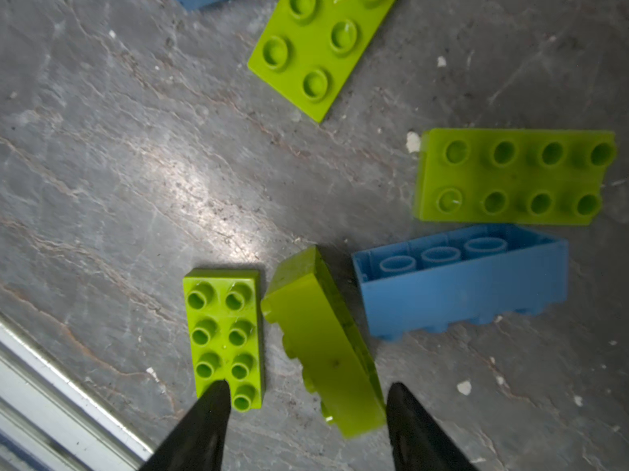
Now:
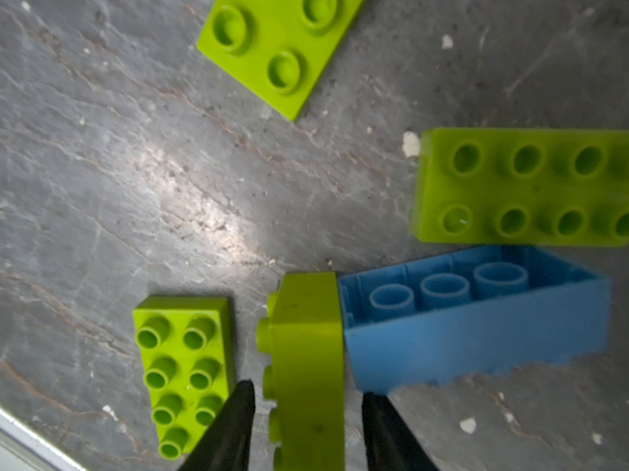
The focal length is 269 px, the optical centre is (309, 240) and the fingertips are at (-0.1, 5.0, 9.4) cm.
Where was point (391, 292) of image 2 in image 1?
[397, 261]
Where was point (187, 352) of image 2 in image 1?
[227, 314]
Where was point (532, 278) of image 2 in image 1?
[510, 245]
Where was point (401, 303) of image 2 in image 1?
[405, 267]
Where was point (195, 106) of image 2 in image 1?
[240, 111]
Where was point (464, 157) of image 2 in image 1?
[455, 151]
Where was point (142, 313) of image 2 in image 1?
[190, 281]
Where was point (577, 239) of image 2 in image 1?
[547, 217]
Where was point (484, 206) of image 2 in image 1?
[472, 190]
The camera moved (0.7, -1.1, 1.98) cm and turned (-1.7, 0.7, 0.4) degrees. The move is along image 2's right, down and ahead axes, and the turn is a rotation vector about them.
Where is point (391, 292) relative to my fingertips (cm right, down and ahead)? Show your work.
Same point in image 1: (397, 261)
Lens distortion: small
With the camera's turn undone = (397, 261) rotated by (1.7, -0.7, -0.4) degrees = (393, 252)
Disparity in y = 252 - 292 = -40 px
Pixels from centre = 252 - 240 = 12 px
Depth = (focal length · move down - pixels from centre · move ahead) / disparity = (269 · (-1.1) - 12 · 1.98) / (-40) = (-295.9 - 23.76) / (-40) = -319.66 / (-40) = 8.0 cm
Right of the camera = (x - centre x) · depth / focal length = (391 - 309) · 8.0 / 269 = 2.4 cm
Down from the camera = (y - centre y) · depth / focal length = (292 - 240) · 8.0 / 269 = 1.5 cm
From the fingertips = (right, down, depth) - fingertips = (2.4, 1.5, 8.0) - (-0.1, 5.0, 9.4) = (2.5, -3.5, -1.4) cm
Between the fingers? no
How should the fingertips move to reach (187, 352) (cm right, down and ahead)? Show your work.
Same point in image 1: (227, 314)
Lens distortion: small
With the camera's turn undone = (227, 314) rotated by (1.7, -0.7, -0.4) degrees = (225, 306)
Disparity in y = 306 - 352 = -46 px
Pixels from centre = 306 - 240 = 66 px
Depth = (focal length · move down - pixels from centre · move ahead) / disparity = (269 · (-1.1) - 66 · 1.98) / (-46) = (-295.9 - 130.68) / (-46) = -426.58 / (-46) = 9.3 cm
Right of the camera ≈ -4.2 cm
Down from the camera ≈ 3.6 cm
From the fingertips = (right, down, depth) - fingertips = (-4.2, 3.6, 9.3) - (-0.1, 5.0, 9.4) = (-4.1, -1.4, -0.1) cm
Between the fingers? maybe
